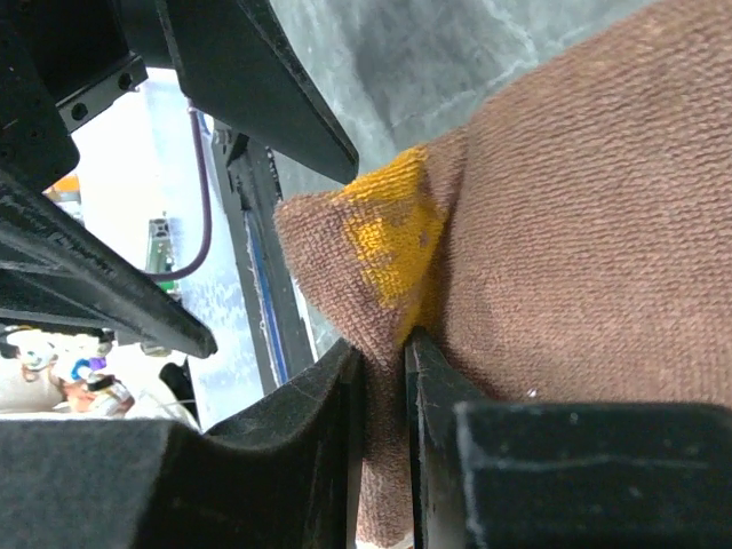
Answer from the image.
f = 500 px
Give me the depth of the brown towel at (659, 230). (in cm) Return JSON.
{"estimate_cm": 7.9}
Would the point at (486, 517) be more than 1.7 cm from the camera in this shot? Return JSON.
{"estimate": true}
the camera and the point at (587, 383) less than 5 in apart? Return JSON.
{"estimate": true}
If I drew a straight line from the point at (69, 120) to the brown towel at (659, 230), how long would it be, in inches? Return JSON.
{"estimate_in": 6.7}
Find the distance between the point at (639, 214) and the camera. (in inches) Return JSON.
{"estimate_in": 3.2}
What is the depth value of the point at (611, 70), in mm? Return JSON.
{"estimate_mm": 79}
